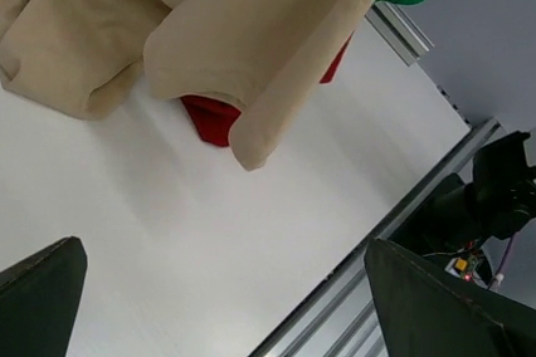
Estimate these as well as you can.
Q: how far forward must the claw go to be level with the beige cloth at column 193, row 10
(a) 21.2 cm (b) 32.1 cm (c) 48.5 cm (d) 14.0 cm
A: a
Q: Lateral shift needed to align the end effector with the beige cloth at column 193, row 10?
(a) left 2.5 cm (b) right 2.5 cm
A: a
